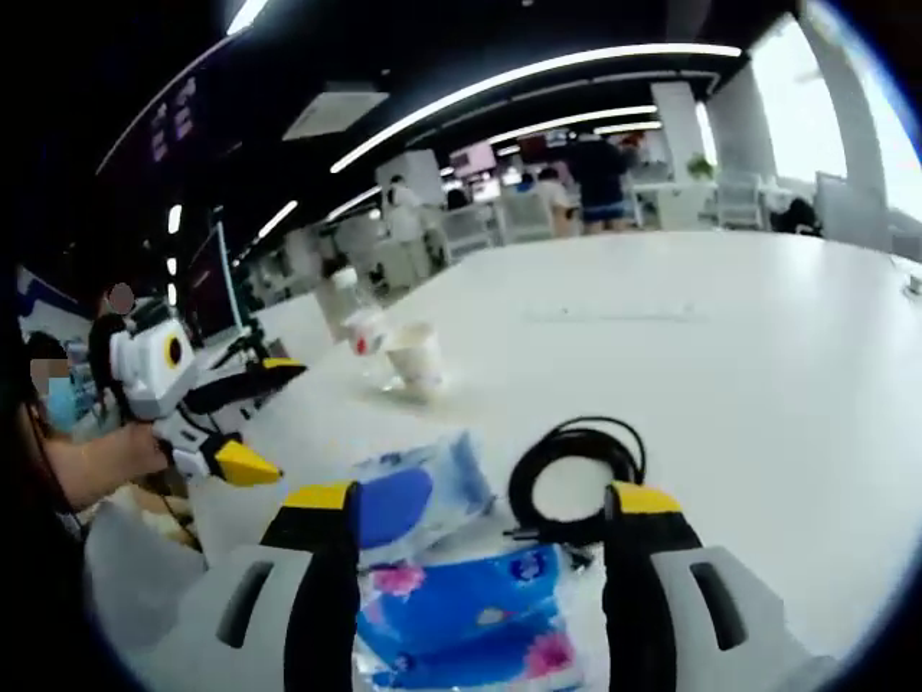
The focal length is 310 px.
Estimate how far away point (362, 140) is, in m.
3.511
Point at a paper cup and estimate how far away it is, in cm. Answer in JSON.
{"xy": [414, 353], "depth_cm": 33.7}
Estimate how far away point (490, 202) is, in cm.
301.2
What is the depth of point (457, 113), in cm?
385.8
